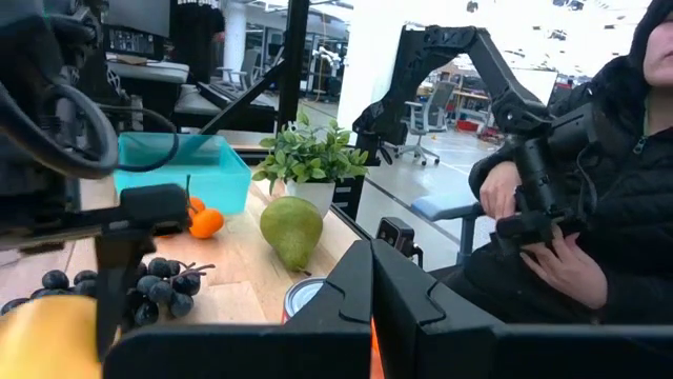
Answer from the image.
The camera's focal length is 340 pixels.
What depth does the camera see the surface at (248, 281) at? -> 37.9 centimetres
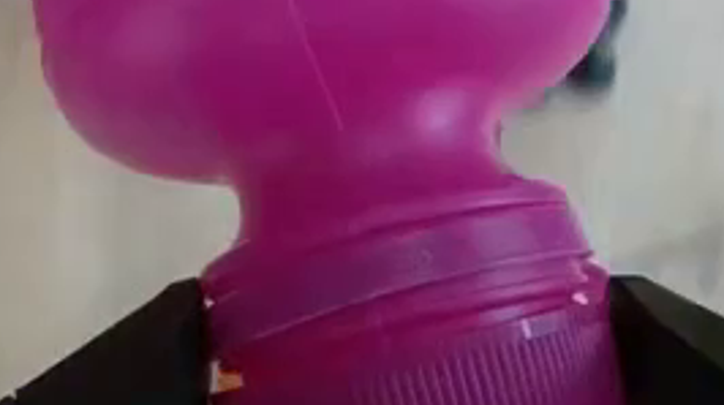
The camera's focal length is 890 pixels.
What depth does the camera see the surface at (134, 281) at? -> 27.8 centimetres
